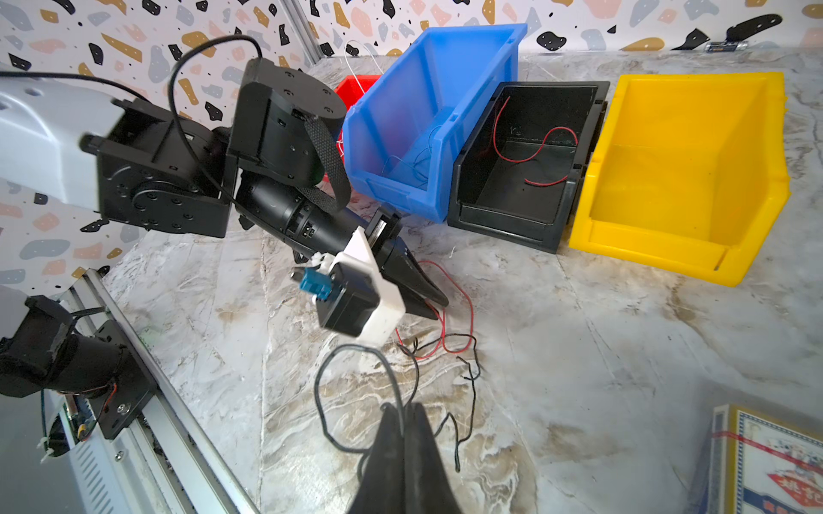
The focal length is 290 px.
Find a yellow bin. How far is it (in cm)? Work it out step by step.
Position in the image: (684, 197)
Endpoints: (666, 269), (714, 75)
Size in pixels = sqrt((714 - 666)**2 + (269 - 75)**2) = 200 px
Actual size ~ 18.5 cm
Distance from the camera = focal length * actual size / size in pixels = 290 * 18.5 / 200 = 26.8 cm
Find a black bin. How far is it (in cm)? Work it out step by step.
Position in the image: (550, 106)
Endpoints: (502, 238), (545, 82)
Size in pixels = sqrt((545 - 502)**2 + (238 - 82)**2) = 162 px
Actual size ~ 18.5 cm
Distance from the camera = focal length * actual size / size in pixels = 290 * 18.5 / 162 = 33.1 cm
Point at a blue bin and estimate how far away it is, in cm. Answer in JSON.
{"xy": [409, 124], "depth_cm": 45.5}
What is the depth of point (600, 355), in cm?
25.1
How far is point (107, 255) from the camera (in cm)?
61.3
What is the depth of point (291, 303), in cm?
38.6
